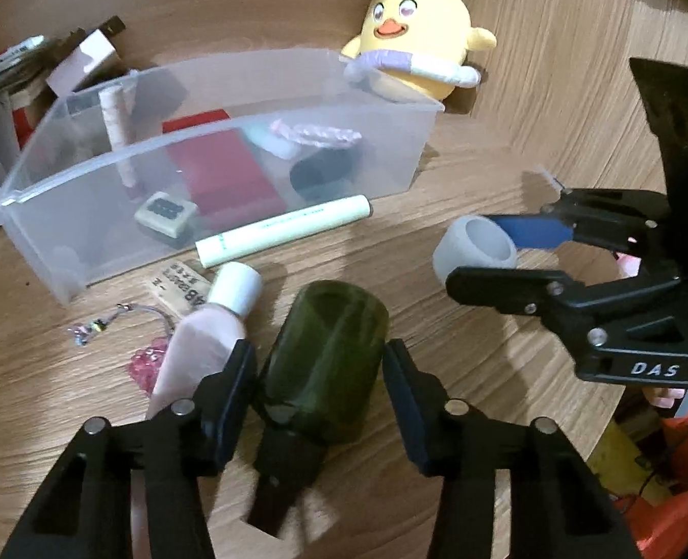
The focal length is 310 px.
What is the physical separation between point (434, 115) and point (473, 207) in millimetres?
88

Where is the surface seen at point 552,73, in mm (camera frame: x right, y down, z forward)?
(255, -238, 249)

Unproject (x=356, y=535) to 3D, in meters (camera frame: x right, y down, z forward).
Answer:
(0.007, 0.102, 0.094)

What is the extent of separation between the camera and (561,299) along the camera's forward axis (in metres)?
0.09

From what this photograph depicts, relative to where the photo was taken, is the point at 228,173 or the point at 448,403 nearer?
the point at 448,403

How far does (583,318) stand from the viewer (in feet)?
0.29

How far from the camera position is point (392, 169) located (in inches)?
8.04

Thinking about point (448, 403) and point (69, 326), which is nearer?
point (448, 403)

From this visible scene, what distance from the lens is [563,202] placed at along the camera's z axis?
14.5cm

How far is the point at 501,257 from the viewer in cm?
14.2

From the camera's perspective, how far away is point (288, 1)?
276mm

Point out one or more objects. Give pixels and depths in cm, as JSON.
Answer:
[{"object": "green bottle", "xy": [325, 351], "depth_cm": 10.0}, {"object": "bin", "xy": [218, 143], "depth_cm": 12.3}]

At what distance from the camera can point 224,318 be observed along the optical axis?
4.59 inches

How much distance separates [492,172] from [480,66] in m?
0.19

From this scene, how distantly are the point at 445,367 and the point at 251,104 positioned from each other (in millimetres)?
275

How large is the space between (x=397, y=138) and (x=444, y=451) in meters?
0.17

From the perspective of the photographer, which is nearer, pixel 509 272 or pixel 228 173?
pixel 509 272

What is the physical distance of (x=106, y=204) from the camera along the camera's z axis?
4.36 inches
